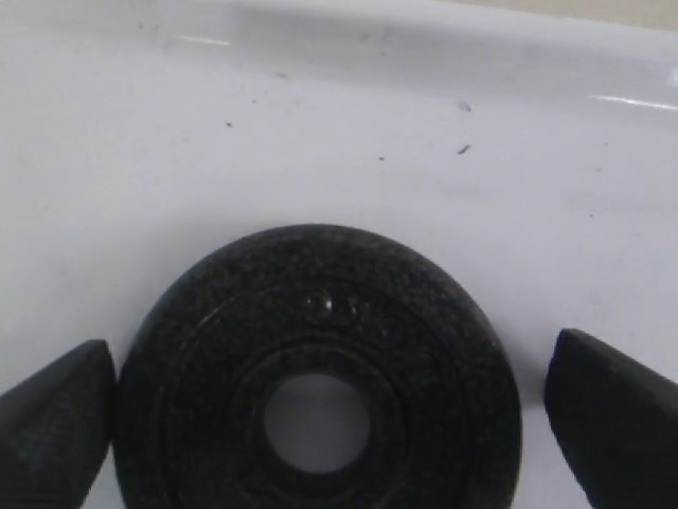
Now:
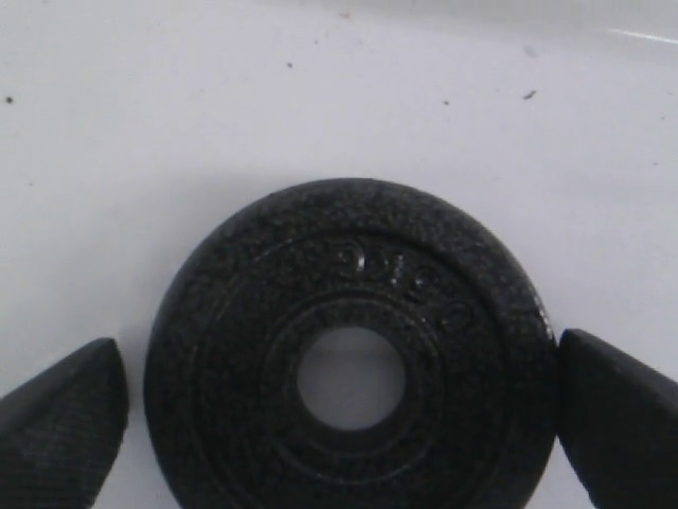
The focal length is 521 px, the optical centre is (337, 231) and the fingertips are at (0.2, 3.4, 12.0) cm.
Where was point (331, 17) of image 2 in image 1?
[269, 77]
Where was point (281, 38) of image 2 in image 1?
[222, 96]
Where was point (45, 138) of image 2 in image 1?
out of view
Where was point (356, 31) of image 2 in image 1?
[294, 89]
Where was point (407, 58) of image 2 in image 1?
[343, 114]
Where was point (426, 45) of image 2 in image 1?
[361, 101]
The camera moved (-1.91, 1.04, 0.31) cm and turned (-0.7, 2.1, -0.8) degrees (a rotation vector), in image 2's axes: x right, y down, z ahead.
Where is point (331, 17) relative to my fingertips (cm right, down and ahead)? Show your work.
Match in image 1: (269, 77)
Lens distortion: small
Without the rotation = (269, 77) rotated by (0.7, -2.1, 0.8) degrees = (251, 68)
Parallax in x = 251 - 331 = -80 px
Pixels from centre = 251 - 337 = -86 px
Depth = (focal length * move right - pixels from centre * move ahead) / parallax = (521 * (-1.91) - (-86) * 0.31) / (-80) = (-995.11 - (-26.66)) / (-80) = -968.45 / (-80) = 12.1 cm
Right of the camera = (x - centre x) * depth / focal length = (331 - 337) * 12.1 / 521 = -0.1 cm
Down from the camera = (y - centre y) * depth / focal length = (17 - 231) * 12.1 / 521 = -5.0 cm
Offset = (right, down, depth) - fingertips = (-0.1, -5.0, 12.1) - (0.2, 3.4, 12.0) = (-0.3, -8.4, 0.1) cm
Would closing now pinch that exact spot? no
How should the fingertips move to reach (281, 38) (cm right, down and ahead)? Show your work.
Match in image 1: (222, 96)
Lens distortion: small
Without the rotation = (222, 96) rotated by (0.7, -2.1, 0.8) degrees = (203, 86)
Parallax in x = 203 - 281 = -78 px
Pixels from centre = 203 - 337 = -134 px
Depth = (focal length * move right - pixels from centre * move ahead) / parallax = (521 * (-1.91) - (-134) * 0.31) / (-78) = (-995.11 - (-41.54)) / (-78) = -953.57 / (-78) = 12.2 cm
Right of the camera = (x - centre x) * depth / focal length = (281 - 337) * 12.2 / 521 = -1.3 cm
Down from the camera = (y - centre y) * depth / focal length = (38 - 231) * 12.2 / 521 = -4.5 cm
Offset = (right, down, depth) - fingertips = (-1.3, -4.5, 12.2) - (0.2, 3.4, 12.0) = (-1.5, -7.9, 0.2) cm
Would closing now pinch that exact spot? no
